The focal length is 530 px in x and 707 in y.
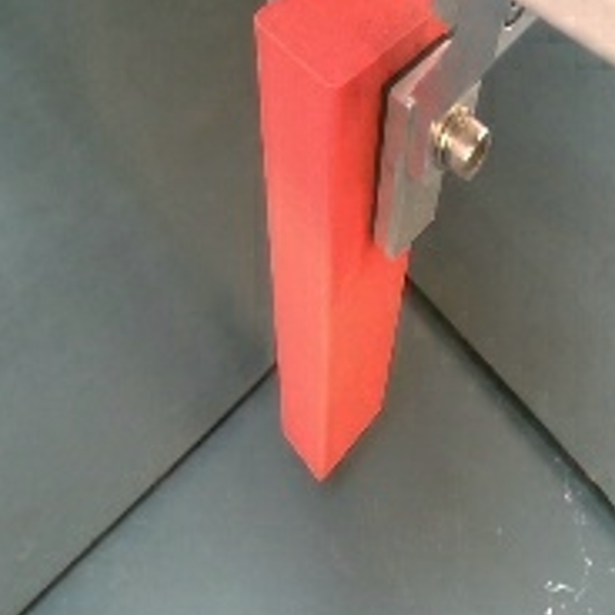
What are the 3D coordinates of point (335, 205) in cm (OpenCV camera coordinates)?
(0.8, -2.0, 13.8)

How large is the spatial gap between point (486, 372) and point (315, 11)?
20.0 centimetres

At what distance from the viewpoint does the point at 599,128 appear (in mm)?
242

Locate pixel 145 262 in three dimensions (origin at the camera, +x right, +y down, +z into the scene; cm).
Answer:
(-7.4, -1.6, 24.2)

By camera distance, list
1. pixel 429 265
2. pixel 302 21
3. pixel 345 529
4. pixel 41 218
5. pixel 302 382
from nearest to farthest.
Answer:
pixel 302 21 → pixel 302 382 → pixel 41 218 → pixel 345 529 → pixel 429 265

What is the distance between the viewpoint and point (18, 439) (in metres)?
0.22

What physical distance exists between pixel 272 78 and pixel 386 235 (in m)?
0.05

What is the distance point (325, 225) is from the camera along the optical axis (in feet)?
0.47

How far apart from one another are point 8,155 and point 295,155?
0.464 ft

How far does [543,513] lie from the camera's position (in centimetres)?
24.6

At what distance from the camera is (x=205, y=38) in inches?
9.71

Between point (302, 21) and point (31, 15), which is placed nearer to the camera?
point (302, 21)

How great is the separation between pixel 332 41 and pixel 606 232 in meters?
0.18

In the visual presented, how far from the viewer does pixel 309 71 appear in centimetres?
11.7

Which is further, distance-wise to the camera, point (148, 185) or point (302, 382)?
point (148, 185)

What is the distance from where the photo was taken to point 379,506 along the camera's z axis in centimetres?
25.2

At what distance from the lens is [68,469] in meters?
0.23

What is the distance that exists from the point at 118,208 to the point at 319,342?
116mm

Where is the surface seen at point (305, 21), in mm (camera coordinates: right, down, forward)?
(0, -51, 122)

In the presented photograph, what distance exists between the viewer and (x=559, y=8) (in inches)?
2.76

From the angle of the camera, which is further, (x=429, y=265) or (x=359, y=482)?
(x=429, y=265)

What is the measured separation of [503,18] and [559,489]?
207 mm

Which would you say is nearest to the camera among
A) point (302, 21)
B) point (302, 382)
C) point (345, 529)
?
point (302, 21)
